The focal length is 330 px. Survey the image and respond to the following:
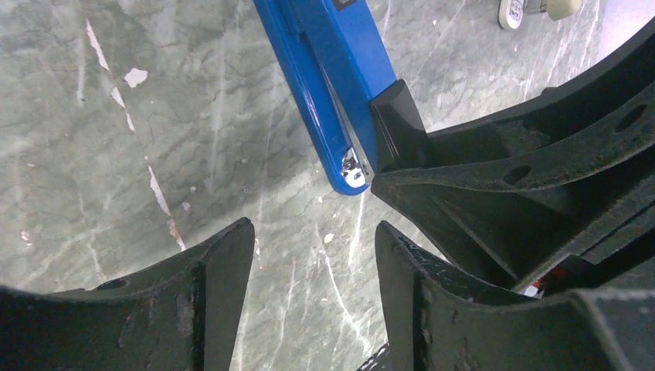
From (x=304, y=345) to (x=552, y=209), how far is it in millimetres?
185

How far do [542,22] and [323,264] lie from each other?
1.124 feet

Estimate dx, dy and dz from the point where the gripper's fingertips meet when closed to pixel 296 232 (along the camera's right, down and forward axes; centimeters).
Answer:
(-1.2, 1.0, 5.7)

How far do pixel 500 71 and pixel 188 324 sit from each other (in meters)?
0.338

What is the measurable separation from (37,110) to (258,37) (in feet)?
0.313

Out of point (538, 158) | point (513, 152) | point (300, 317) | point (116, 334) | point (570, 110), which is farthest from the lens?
point (300, 317)

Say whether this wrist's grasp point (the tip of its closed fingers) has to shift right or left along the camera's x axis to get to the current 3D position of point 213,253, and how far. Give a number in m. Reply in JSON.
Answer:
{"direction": "left", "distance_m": 0.028}

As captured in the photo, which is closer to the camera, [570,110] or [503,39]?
[570,110]

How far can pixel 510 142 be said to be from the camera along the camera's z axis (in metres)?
0.149

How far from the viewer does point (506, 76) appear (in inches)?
12.76

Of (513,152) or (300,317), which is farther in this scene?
(300,317)

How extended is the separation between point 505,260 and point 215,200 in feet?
0.440

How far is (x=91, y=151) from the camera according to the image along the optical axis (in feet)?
0.432

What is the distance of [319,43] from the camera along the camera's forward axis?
14.9 centimetres

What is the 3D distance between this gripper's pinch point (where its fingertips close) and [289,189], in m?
0.051

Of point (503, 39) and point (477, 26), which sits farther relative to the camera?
point (503, 39)

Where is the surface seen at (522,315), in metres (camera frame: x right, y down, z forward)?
(0.025, 0.016, 0.042)

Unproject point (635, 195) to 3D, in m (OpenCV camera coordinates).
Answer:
(0.076, 0.002, 0.081)

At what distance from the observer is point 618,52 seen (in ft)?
0.375

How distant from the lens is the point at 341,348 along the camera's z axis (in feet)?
0.852

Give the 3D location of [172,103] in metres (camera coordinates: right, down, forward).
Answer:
(-0.068, -0.037, 0.146)

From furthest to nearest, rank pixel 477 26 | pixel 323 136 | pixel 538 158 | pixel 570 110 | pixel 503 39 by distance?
pixel 503 39
pixel 477 26
pixel 323 136
pixel 570 110
pixel 538 158

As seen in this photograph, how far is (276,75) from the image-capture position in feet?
0.570

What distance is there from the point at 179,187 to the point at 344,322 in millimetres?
164

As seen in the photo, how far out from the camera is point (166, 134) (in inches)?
5.81

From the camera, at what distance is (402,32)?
223mm

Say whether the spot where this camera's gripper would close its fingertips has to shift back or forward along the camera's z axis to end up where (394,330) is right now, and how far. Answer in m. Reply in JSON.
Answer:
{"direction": "back", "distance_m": 0.045}
